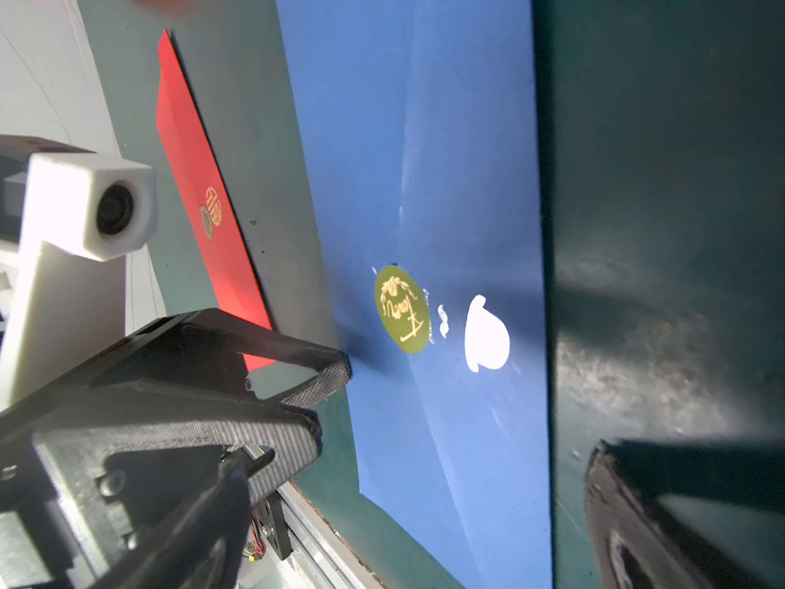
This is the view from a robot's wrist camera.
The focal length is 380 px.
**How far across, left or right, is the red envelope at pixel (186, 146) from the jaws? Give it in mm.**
About 169 millimeters left.

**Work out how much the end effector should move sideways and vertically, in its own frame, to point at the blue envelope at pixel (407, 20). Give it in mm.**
Move the gripper 2 millimeters left and 99 millimeters up.

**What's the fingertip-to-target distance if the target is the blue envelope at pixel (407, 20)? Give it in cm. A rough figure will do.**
Looks like 12 centimeters.

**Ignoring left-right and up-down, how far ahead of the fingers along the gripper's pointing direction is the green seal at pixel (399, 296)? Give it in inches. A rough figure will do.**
2 inches or so.

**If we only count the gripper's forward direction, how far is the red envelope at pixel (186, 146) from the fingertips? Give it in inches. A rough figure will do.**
9 inches from the fingertips.

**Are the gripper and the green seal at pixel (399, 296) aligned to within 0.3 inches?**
No

